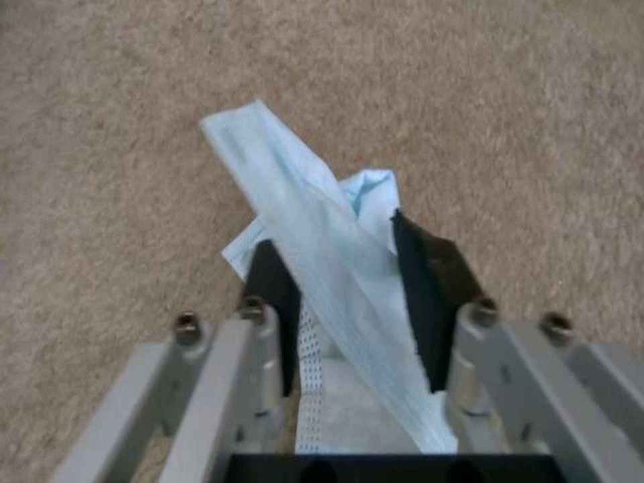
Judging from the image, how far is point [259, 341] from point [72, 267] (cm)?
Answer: 11.8 centimetres
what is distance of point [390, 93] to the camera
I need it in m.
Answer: 0.173 metres
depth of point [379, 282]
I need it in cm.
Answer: 13.3 centimetres
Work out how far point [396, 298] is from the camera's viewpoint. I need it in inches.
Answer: 5.2 inches
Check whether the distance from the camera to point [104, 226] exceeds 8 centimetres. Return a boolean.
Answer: true
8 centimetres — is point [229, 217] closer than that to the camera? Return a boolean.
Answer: false
